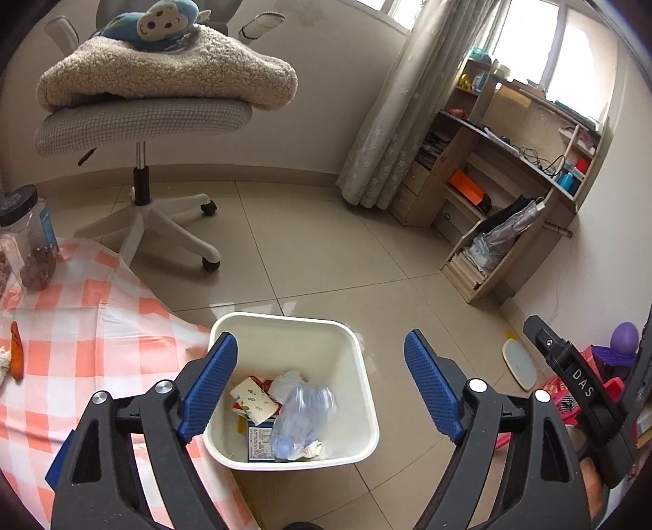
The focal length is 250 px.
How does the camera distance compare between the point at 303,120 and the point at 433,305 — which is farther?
the point at 303,120

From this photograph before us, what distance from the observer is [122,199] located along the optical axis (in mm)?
812

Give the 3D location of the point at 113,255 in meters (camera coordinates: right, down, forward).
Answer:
(-0.423, -0.031, 0.384)

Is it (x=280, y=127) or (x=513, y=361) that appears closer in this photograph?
(x=513, y=361)

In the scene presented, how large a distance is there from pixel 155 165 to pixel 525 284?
1938 millimetres

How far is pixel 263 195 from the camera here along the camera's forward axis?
1156 millimetres

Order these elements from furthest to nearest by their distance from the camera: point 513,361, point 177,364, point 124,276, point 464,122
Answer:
point 464,122
point 513,361
point 124,276
point 177,364

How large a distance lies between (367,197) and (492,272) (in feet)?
2.41

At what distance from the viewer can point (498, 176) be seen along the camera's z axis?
1.06 m

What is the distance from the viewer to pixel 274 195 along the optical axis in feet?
3.88

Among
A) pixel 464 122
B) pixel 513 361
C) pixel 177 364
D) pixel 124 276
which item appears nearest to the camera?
pixel 177 364

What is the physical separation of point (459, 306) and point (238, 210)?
3.506 feet

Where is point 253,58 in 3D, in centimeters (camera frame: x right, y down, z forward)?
(-12.8, -40.1, 33.7)

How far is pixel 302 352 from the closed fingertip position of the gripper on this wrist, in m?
0.32

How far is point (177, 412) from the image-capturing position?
6.2 cm

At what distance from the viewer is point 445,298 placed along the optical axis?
3.389ft

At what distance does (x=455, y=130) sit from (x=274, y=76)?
1141 millimetres

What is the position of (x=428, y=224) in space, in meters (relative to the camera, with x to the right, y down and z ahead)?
(0.702, -0.298, 1.521)

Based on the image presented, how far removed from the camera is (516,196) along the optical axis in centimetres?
98.2

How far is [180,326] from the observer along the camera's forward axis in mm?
337

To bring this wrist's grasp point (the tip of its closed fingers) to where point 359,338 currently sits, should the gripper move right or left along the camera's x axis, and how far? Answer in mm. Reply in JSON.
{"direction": "right", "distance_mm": 117}

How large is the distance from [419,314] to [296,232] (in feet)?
1.92

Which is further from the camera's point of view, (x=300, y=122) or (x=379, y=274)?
(x=300, y=122)

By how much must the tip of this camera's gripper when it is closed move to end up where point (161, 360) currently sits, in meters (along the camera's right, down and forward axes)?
(-0.206, 0.083, 0.133)

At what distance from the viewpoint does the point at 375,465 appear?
1.511 feet

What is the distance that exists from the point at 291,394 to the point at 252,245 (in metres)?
0.57

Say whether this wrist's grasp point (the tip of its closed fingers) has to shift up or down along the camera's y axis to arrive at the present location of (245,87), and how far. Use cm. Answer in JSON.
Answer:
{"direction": "up", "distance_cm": 37.5}
